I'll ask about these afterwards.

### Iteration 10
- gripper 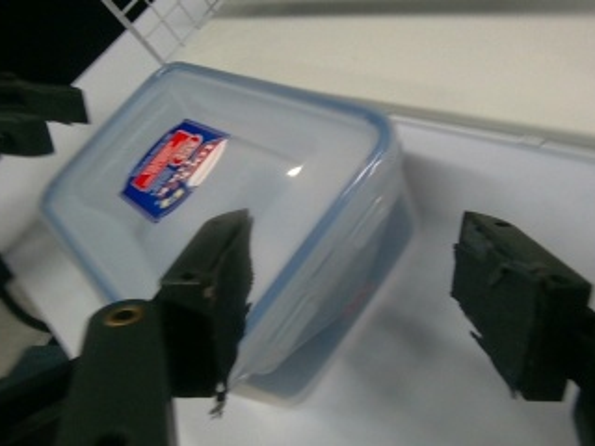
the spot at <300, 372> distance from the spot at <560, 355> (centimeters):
13
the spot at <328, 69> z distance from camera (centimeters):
28
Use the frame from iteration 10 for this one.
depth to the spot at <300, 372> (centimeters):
19
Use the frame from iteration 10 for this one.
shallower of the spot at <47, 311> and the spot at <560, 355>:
spot at <560, 355>

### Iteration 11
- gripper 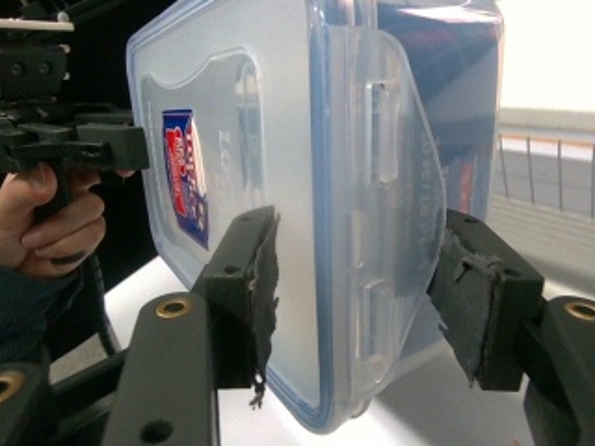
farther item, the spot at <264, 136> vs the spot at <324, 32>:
spot at <264, 136>
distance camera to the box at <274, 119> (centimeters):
10
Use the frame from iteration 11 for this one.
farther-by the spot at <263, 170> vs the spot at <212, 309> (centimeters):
4
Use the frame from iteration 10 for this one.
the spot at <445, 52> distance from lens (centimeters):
24
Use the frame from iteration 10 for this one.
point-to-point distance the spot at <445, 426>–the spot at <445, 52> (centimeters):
20
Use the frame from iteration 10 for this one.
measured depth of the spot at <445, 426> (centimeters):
15
